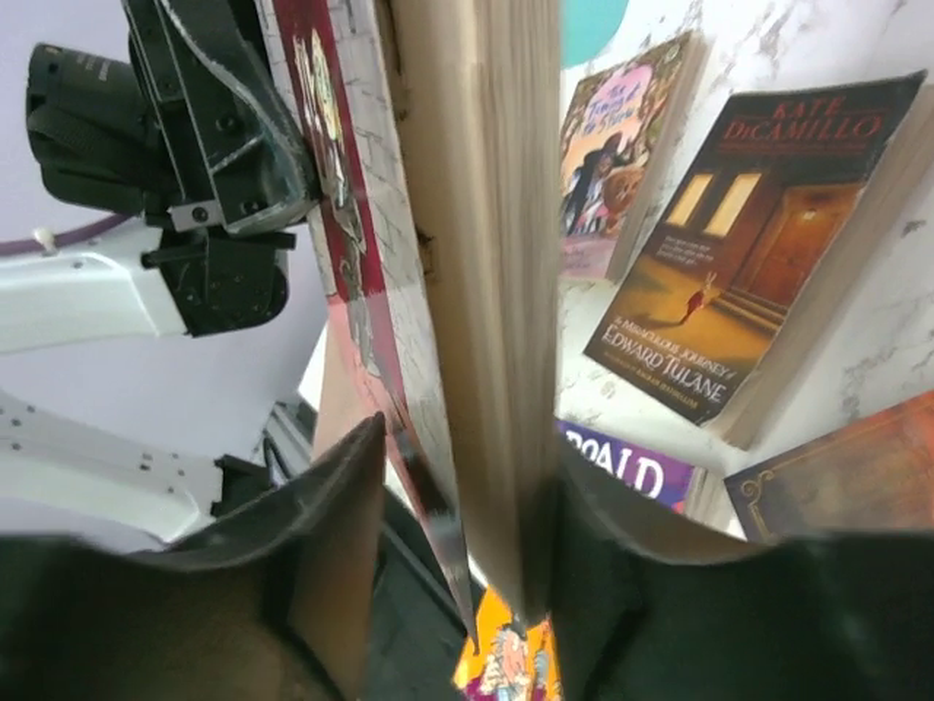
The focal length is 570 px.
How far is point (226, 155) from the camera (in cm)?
20.2
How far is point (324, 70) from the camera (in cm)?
11.3
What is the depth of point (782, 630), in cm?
4.0
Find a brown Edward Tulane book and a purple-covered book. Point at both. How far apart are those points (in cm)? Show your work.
Brown Edward Tulane book: pixel (774, 222), depth ~ 30.9 cm
Purple-covered book: pixel (653, 473), depth ~ 31.7 cm
Difference in the image plane ~ 15.2 cm
Depth difference = 31.7 - 30.9 = 0.8 cm
Straight-line distance = sqrt(difference in the image plane**2 + depth difference**2) = sqrt(15.2**2 + 0.8**2) = 15.2 cm
